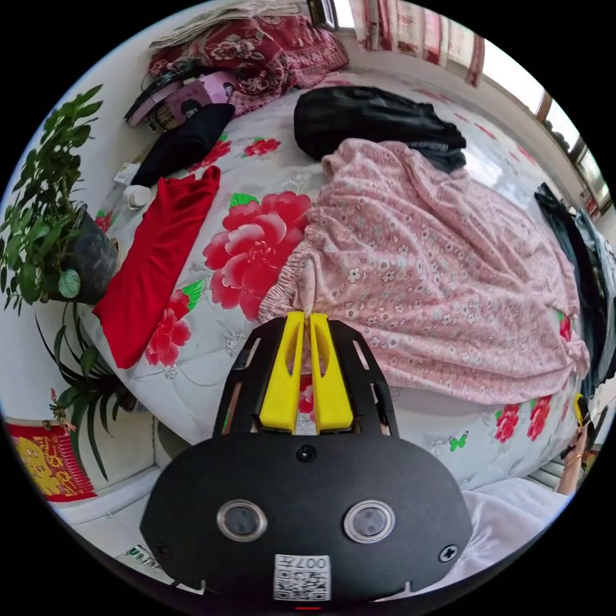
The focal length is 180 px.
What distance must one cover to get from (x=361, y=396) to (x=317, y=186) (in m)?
0.274

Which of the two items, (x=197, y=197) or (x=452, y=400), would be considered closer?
(x=452, y=400)

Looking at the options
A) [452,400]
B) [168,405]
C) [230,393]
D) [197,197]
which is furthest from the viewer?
[197,197]

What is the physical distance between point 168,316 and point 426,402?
358 millimetres

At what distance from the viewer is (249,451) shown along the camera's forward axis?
0.045 m

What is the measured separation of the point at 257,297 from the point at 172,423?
0.755 feet

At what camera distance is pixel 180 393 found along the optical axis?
18.9 cm

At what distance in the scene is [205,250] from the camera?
0.747 ft

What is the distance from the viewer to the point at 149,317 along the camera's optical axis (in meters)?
0.202

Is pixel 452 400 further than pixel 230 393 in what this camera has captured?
Yes

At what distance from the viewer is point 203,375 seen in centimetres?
19.4

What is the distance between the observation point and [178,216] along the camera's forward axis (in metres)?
0.222

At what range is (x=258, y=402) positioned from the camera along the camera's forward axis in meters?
0.065

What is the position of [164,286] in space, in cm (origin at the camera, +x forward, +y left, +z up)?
(21.5, 21.5, 3.9)

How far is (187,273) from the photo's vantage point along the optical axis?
0.225 metres

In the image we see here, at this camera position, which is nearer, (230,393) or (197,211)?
(230,393)

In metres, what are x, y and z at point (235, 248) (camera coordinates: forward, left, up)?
(0.222, 0.100, 0.087)

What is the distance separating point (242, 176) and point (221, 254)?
6.33 inches

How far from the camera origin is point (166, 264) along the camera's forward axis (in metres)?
0.216

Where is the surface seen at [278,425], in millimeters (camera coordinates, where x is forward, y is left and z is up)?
(60, 12, -43)

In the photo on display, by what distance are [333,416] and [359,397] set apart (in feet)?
0.046

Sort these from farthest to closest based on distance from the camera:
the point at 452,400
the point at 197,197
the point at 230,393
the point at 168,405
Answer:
1. the point at 197,197
2. the point at 168,405
3. the point at 452,400
4. the point at 230,393

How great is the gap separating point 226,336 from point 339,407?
0.580 ft
